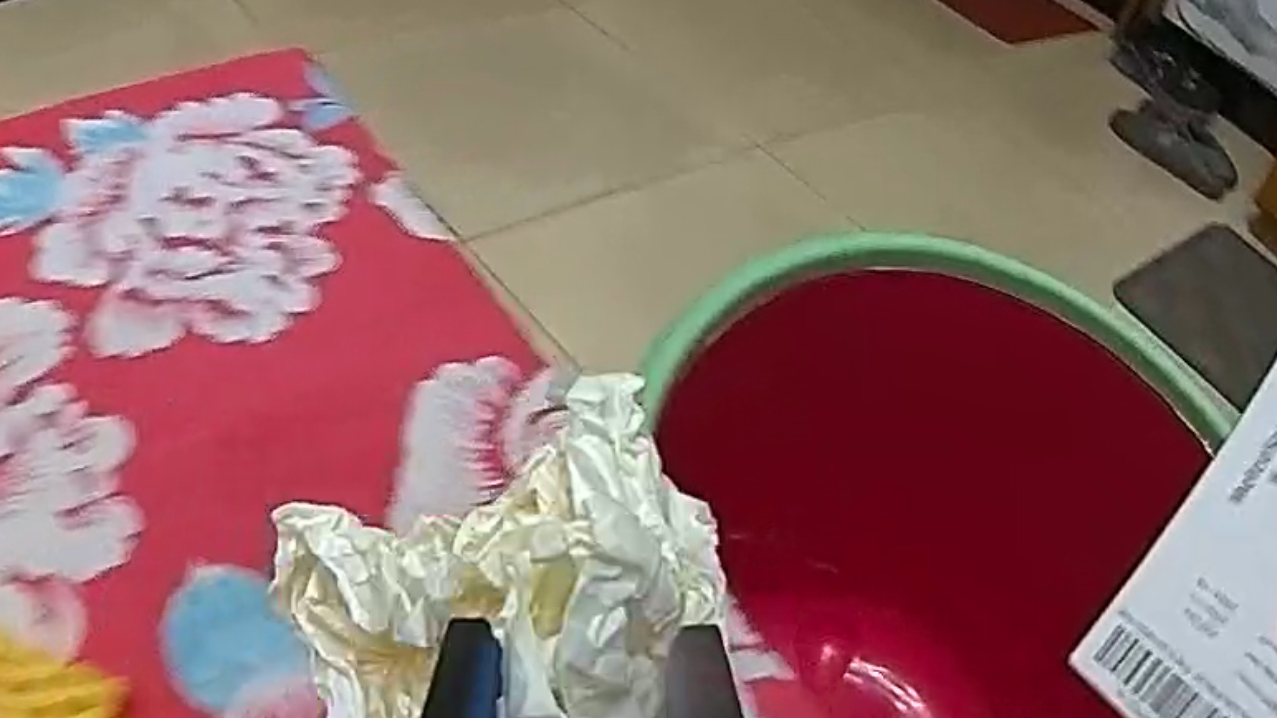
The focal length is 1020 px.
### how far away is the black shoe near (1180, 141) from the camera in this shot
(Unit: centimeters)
168.1

